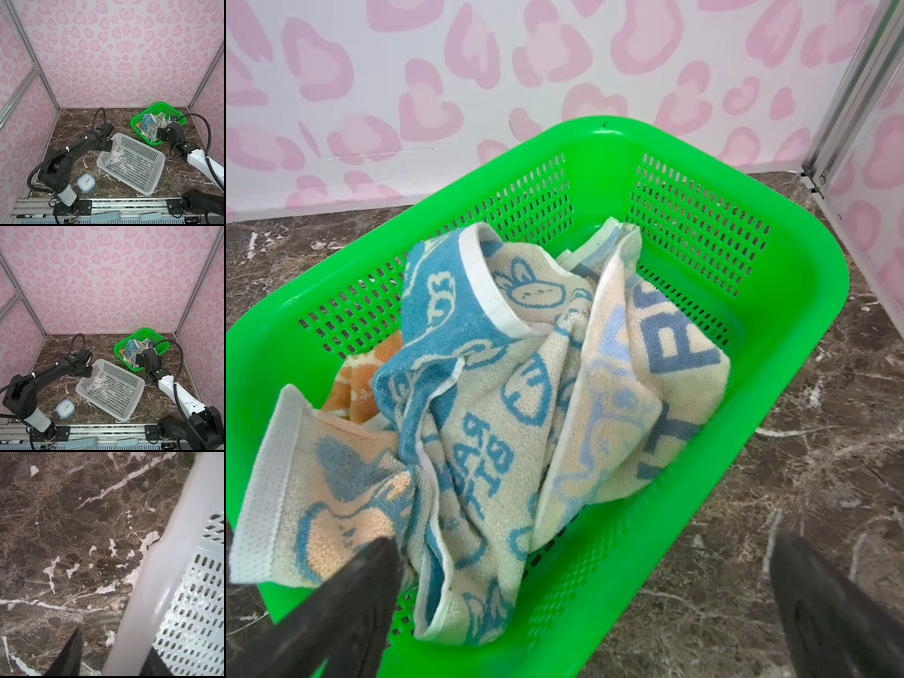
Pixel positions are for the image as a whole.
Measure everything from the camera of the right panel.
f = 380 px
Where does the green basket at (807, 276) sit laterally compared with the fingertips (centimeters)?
My estimate is 14.9 cm to the right.
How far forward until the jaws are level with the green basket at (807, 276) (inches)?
Still 7.0 in.
